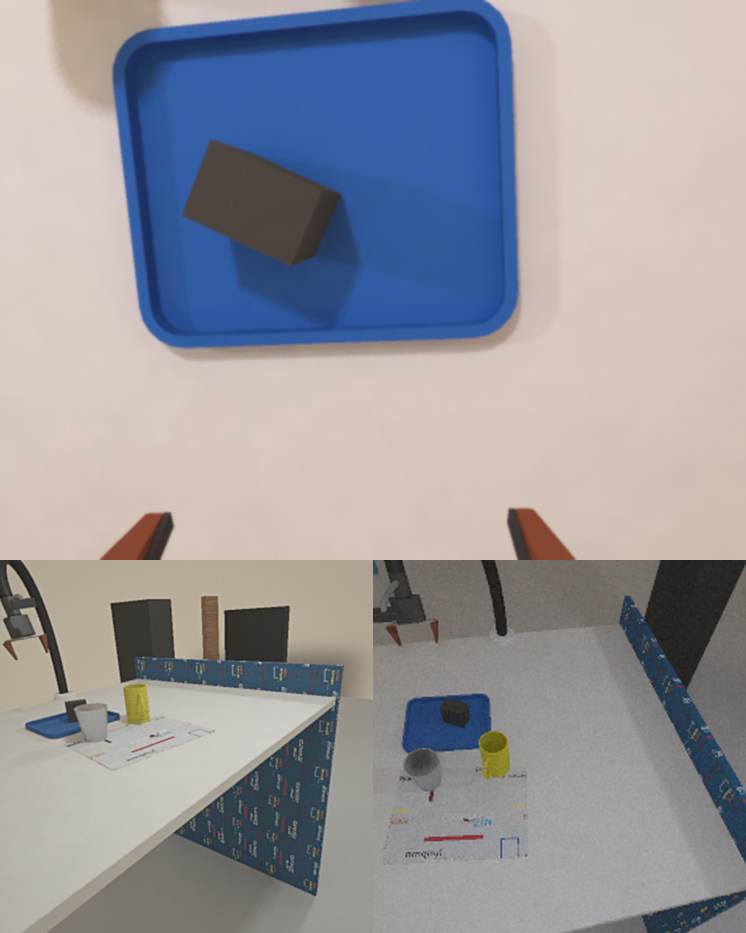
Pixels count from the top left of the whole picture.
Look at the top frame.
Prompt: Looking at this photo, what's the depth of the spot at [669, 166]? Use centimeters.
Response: The spot at [669, 166] sits about 32.5 cm away.

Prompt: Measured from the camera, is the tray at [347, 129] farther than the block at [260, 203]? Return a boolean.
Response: true

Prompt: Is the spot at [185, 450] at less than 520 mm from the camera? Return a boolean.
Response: true

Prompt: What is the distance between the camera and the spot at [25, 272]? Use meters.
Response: The camera is 0.378 m from the spot at [25, 272].

